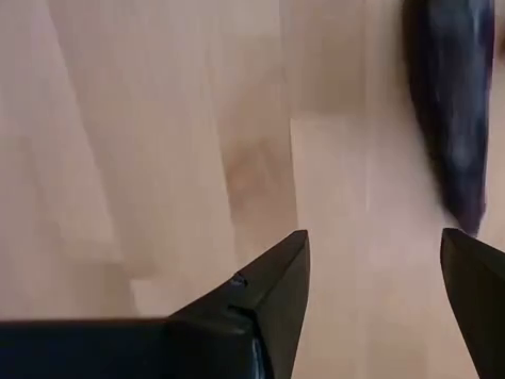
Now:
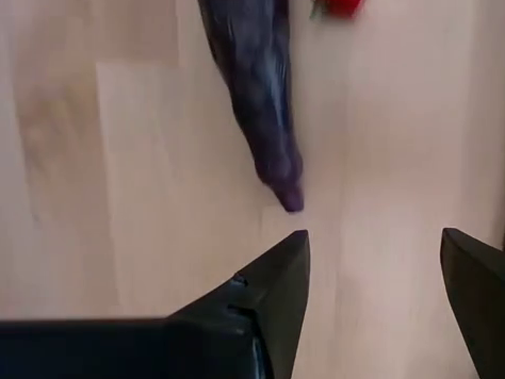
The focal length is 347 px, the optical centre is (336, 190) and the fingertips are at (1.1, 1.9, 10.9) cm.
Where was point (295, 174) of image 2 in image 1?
[479, 212]
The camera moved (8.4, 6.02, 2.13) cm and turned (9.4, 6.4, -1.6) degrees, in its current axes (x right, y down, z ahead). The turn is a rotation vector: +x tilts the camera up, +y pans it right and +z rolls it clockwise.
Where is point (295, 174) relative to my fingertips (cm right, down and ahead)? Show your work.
Match in image 1: (479, 212)
Lens distortion: small
Without the rotation = (479, 212) rotated by (-9.4, -6.4, 1.6) degrees = (437, 272)
Disparity in x = 437 - 295 = 142 px
Pixels from centre = 437 - 336 = 101 px
Depth = (focal length * move right - pixels from centre * move ahead) / disparity = (347 * 8.4 - 101 * 2.13) / 142 = (2914.8 - 215.13) / 142 = 2699.67 / 142 = 19.0 cm
Right of the camera = (x - centre x) * depth / focal length = (295 - 336) * 19.0 / 347 = -2.2 cm
Down from the camera = (y - centre y) * depth / focal length = (174 - 190) * 19.0 / 347 = -0.9 cm
Offset = (right, down, depth) - fingertips = (-2.2, -0.9, 19.0) - (1.1, 1.9, 10.9) = (-3.3, -2.8, 8.1) cm
Would the fingertips close on that exact spot? no
